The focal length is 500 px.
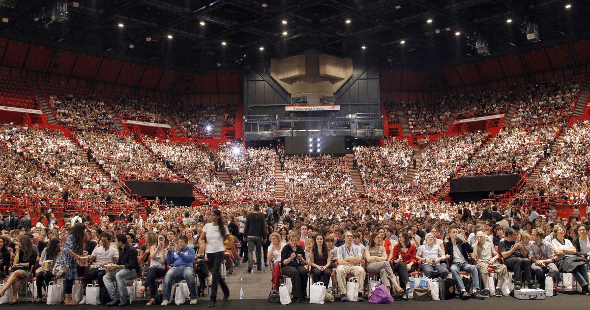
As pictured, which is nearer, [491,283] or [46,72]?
[491,283]

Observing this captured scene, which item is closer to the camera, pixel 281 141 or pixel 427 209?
pixel 427 209

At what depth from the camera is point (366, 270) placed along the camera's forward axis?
984 cm

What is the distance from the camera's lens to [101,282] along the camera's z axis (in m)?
9.54

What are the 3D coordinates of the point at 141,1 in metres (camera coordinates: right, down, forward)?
(-8.99, -8.99, 29.53)

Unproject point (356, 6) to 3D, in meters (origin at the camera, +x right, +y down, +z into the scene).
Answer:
(3.89, -9.36, 31.84)

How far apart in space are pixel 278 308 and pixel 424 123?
121 ft

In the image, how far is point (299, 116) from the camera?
41812 millimetres

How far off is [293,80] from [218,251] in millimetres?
33871

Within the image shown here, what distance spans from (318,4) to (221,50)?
14.3 metres

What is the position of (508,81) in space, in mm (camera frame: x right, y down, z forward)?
(17665, -6092, 41812)

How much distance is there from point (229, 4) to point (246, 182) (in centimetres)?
1175

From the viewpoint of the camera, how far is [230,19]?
34.2 metres

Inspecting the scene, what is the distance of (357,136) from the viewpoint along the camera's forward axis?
4059cm

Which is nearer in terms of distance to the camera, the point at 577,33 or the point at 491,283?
the point at 491,283

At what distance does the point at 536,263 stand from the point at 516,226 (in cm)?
398

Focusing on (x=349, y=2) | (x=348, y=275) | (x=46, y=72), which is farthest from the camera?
(x=46, y=72)

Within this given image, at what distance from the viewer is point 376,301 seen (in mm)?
9211

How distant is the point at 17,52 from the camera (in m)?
35.2

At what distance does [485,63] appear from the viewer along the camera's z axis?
42.1 metres

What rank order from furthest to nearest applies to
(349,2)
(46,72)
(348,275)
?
(46,72)
(349,2)
(348,275)

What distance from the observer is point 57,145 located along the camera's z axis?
29094 mm

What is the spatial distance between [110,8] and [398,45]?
876 inches
